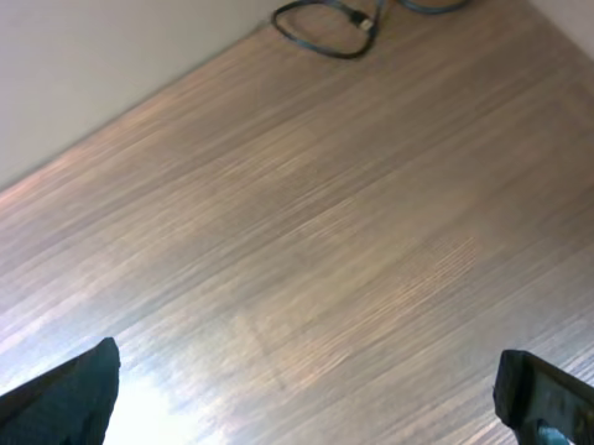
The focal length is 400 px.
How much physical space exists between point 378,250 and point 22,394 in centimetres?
37.6

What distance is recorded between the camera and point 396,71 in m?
0.479

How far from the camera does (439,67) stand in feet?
1.554

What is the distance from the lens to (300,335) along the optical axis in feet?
1.336

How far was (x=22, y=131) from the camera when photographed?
452mm

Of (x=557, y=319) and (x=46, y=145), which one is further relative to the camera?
(x=46, y=145)

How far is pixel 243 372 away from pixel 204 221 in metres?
0.167

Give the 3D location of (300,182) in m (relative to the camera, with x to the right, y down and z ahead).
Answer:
(0.004, -0.045, 0.454)

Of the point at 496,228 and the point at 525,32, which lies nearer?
the point at 496,228

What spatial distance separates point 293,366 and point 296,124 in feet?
0.888

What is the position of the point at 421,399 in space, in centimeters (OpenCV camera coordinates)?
(11.9, 16.9, 37.6)

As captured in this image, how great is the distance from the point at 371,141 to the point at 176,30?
25.4 centimetres

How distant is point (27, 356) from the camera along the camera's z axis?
0.436 m

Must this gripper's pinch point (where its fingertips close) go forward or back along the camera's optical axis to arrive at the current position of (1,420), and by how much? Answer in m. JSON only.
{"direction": "back", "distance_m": 0.032}

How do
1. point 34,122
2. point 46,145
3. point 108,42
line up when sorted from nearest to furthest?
point 108,42 < point 34,122 < point 46,145

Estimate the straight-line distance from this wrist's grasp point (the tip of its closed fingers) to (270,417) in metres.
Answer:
0.334

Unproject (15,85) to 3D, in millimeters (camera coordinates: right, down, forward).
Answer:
(-280, -136, 406)

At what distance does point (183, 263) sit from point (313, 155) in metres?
0.189

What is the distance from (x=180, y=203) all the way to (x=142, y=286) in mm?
100

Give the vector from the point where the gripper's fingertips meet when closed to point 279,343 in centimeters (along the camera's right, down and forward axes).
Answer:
(-2.1, 8.8, 31.3)

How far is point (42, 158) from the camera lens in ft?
1.636

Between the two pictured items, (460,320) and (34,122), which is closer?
(460,320)

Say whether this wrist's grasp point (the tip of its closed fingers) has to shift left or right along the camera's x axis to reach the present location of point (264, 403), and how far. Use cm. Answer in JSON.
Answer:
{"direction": "left", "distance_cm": 3.5}

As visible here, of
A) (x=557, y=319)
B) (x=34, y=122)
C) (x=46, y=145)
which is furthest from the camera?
(x=46, y=145)

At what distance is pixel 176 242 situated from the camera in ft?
1.483

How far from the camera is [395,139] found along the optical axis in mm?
455

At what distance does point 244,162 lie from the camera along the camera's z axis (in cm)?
46.9
